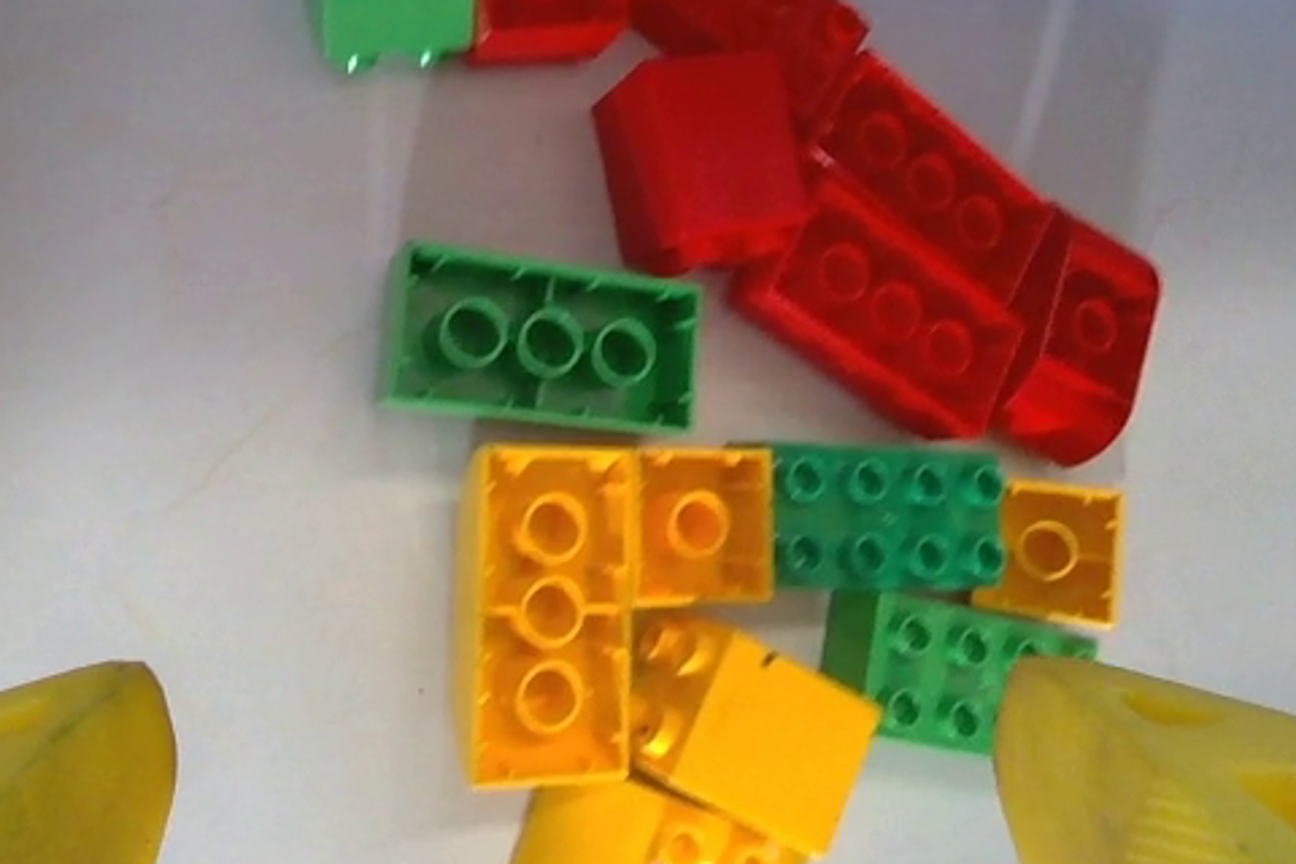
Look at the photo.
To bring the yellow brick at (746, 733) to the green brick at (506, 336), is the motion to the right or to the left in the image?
left
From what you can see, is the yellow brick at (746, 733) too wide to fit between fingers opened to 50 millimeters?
no
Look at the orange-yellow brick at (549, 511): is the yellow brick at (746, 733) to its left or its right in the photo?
right
